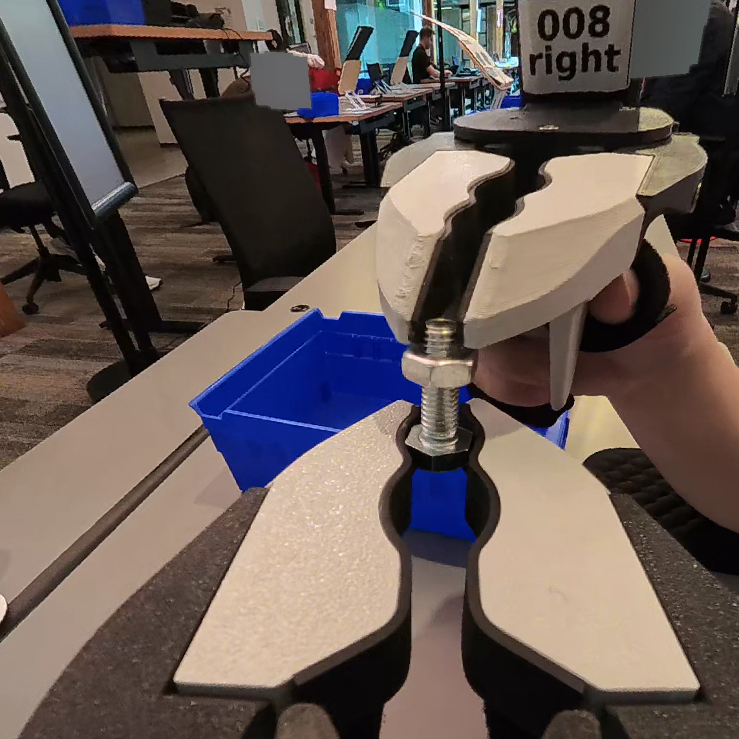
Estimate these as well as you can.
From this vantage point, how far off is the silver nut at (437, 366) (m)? 0.10 meters
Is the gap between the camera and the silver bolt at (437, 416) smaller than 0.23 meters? Yes
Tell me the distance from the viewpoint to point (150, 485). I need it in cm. 53 centimeters
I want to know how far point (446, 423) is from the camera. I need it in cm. 11 centimeters
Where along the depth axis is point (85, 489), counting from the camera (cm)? 54 centimeters
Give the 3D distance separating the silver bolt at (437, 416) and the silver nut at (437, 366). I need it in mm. 13 millimeters
